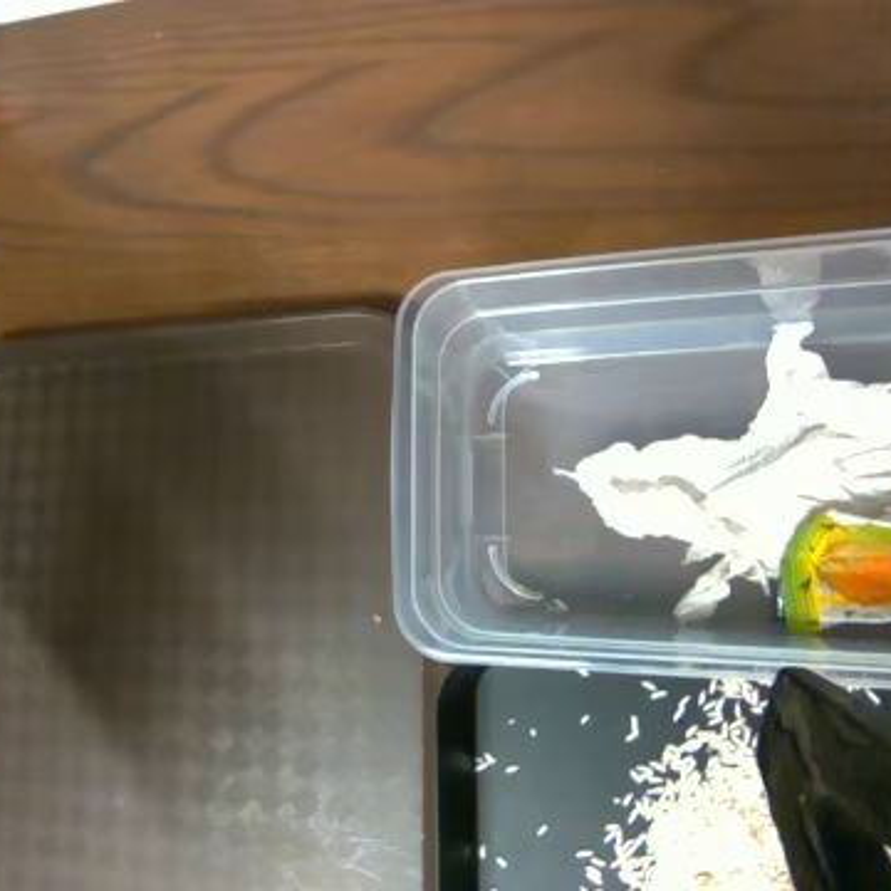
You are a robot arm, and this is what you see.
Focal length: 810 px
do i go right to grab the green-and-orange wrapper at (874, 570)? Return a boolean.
True

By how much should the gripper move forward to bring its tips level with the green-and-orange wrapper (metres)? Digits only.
0.171

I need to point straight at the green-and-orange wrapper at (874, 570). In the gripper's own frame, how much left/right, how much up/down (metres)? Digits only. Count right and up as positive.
[0.186, -0.090]

